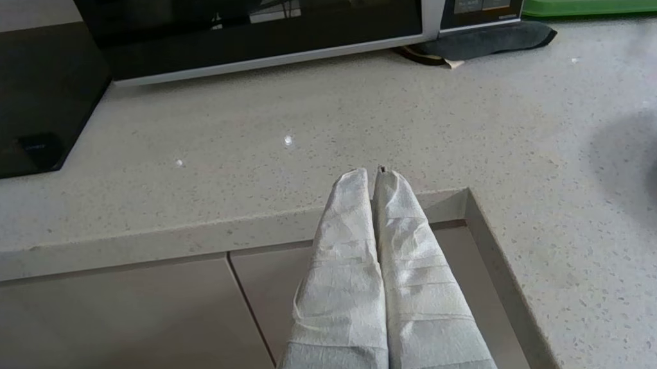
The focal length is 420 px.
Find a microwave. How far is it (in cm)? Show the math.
Position in the image: (180, 25)
Edge pixels: (88, 29), (467, 29)
Span in pixels = 467 - 88 = 379 px
Real span: about 40.0 cm
Distance from the camera = focal length * real span / span in pixels = 420 * 40.0 / 379 = 44.3 cm
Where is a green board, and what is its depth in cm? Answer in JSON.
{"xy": [568, 0], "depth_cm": 50.7}
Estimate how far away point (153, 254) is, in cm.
32.5
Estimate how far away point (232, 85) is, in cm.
46.2
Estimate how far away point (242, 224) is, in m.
0.321
